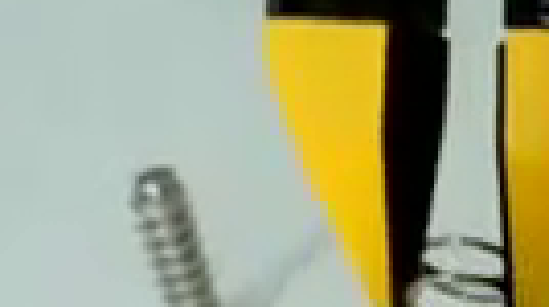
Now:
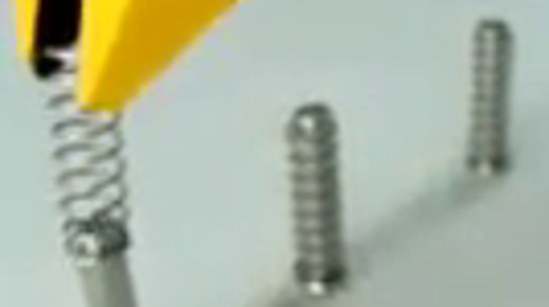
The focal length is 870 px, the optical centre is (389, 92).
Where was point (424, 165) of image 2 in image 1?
[302, 191]
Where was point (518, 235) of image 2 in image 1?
hidden
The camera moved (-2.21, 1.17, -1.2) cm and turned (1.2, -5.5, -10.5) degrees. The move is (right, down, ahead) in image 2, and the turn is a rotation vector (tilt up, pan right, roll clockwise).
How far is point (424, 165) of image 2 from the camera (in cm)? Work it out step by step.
In image 1: (302, 191)
Lens distortion: small
Corrected for the turn = (302, 191) rotated by (-1.2, 5.5, 10.5) degrees = (367, 199)
Disparity in x = 367 - 424 = -57 px
Pixels from centre = 367 - 389 = -22 px
Depth = (focal length * move right - pixels from centre * move ahead) / disparity = (870 * (-2.21) - (-22) * (-1.2)) / (-57) = (-1922.7 - 26.4) / (-57) = -1949.1 / (-57) = 34.2 cm
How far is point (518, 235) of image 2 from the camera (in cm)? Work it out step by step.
In image 1: hidden, so can't triangulate
Depth by eye ≈ 29.1 cm
